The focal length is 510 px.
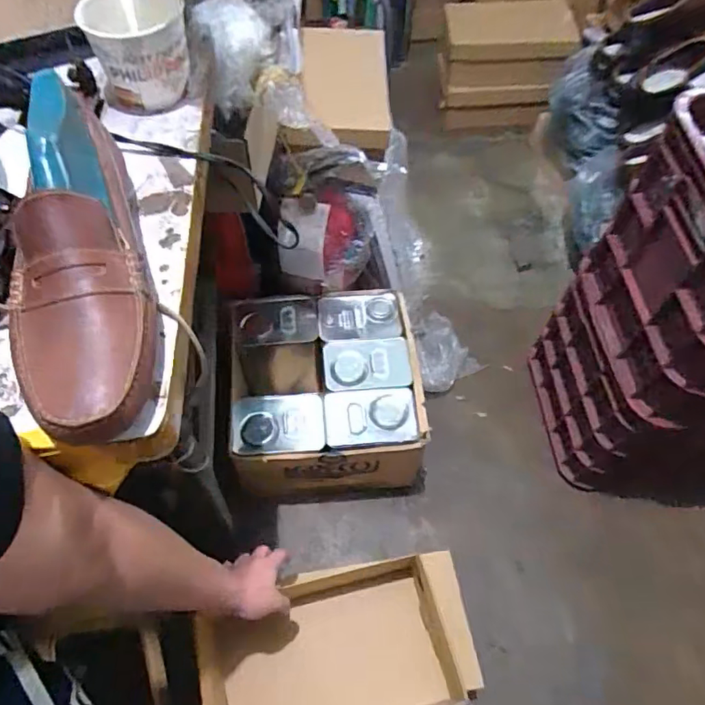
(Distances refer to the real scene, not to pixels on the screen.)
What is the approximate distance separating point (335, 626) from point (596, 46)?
146.1 centimetres

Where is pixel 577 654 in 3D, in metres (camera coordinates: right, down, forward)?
(0.395, 0.534, 0.889)

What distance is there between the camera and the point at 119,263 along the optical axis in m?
0.347

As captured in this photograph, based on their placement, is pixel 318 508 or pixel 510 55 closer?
pixel 318 508

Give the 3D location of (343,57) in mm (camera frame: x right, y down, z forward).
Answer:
(-22, -576, 1070)

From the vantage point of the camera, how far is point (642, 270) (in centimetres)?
80.6

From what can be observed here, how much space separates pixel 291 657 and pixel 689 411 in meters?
0.701

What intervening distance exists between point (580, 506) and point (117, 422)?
3.168 feet

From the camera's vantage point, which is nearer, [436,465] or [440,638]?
[440,638]

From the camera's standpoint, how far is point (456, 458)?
112.5cm

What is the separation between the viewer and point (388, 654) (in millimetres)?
772

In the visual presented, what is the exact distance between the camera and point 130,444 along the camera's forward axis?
33.7 cm

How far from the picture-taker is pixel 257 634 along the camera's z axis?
773 millimetres

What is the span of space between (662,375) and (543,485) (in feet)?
1.300

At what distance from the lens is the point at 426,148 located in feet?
5.542

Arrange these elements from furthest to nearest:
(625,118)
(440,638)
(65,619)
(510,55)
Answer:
(510,55)
(625,118)
(440,638)
(65,619)

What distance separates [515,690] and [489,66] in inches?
63.75

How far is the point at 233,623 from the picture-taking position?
30.51 inches

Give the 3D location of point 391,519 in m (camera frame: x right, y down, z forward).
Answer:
(0.077, 0.338, 1.014)

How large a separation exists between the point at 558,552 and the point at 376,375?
494 millimetres

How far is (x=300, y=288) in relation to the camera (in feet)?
3.368

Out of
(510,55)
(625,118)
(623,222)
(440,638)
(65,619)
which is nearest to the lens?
(65,619)

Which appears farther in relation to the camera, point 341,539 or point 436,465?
point 436,465
